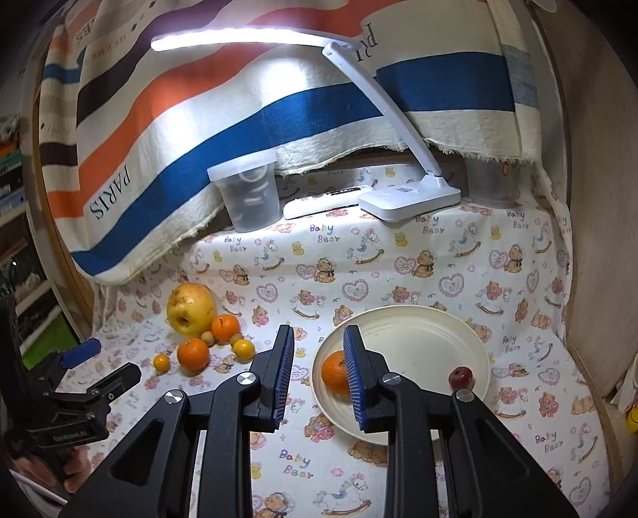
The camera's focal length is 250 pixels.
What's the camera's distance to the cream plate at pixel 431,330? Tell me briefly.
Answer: 280 mm from the camera.
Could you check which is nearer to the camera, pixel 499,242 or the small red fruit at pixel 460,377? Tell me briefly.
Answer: The nearer one is the small red fruit at pixel 460,377.
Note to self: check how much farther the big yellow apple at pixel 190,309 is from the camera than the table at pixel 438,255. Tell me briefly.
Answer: Estimated 48 mm.
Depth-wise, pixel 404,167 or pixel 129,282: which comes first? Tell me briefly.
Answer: Pixel 404,167.
